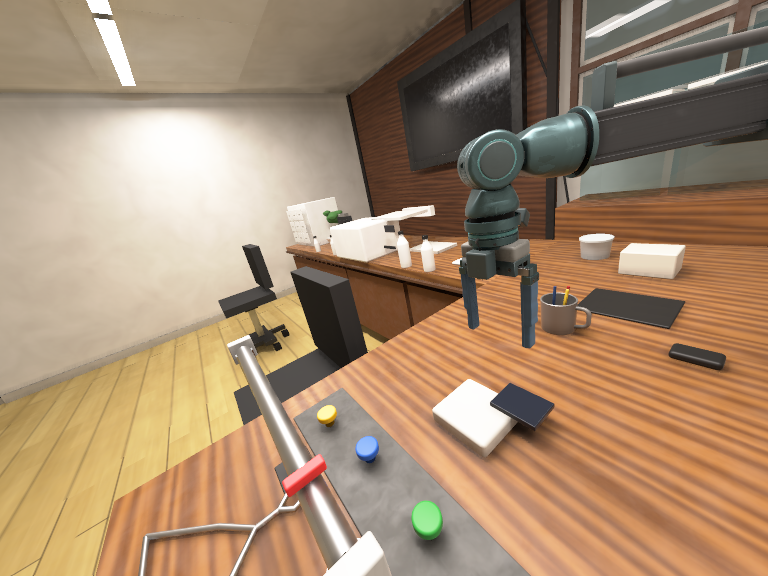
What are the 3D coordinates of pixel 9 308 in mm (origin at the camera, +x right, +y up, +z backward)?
(-3644, -199, -2647)

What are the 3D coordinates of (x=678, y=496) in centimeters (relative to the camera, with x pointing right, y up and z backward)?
(41.9, -29.7, -38.7)

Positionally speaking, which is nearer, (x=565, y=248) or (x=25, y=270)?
(x=565, y=248)

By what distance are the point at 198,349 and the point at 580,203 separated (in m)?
3.750

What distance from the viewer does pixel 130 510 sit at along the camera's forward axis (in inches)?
21.07

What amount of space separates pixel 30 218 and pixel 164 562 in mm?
3923

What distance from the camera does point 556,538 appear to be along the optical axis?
0.371 meters

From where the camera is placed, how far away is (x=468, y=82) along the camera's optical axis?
8.157 feet

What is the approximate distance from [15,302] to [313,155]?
361.2 cm

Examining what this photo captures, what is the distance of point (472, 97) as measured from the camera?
8.223 feet

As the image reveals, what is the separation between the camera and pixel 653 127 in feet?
0.961

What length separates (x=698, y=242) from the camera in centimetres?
133.6

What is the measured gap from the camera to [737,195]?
1.238 m

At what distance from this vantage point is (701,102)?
0.930 ft

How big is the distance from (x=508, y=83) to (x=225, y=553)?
3049 mm

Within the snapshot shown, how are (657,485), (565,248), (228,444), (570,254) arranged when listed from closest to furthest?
(657,485) → (228,444) → (570,254) → (565,248)

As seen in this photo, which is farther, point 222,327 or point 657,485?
point 222,327

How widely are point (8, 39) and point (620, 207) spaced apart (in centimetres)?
410.3

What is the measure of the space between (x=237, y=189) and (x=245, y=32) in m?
1.735

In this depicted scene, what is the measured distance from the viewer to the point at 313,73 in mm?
3320

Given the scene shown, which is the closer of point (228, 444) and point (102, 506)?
point (228, 444)

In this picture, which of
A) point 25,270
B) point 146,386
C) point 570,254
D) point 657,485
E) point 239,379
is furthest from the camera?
point 25,270

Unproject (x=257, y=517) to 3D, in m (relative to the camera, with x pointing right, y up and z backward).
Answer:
(-0.221, -0.401, -0.475)
